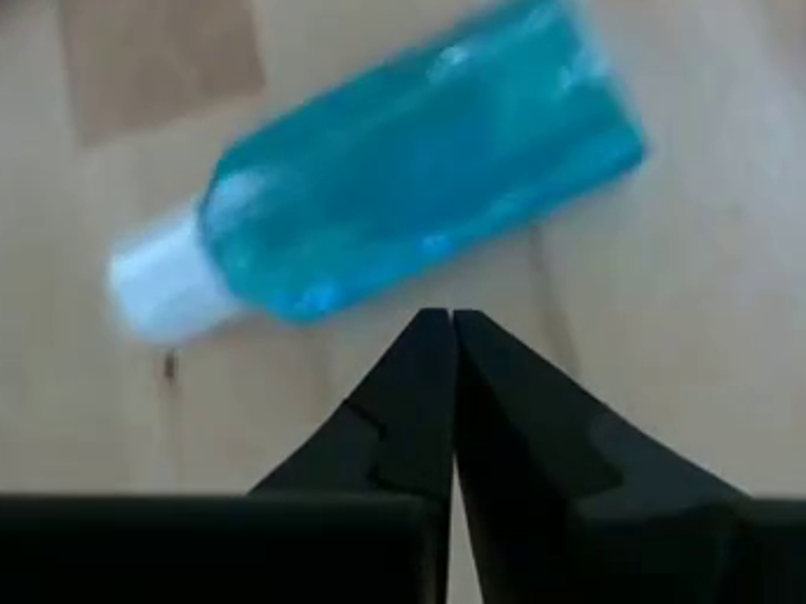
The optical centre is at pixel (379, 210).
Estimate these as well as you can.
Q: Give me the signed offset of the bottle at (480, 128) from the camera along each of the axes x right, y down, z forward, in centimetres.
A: (1.5, -1.2, 11.6)
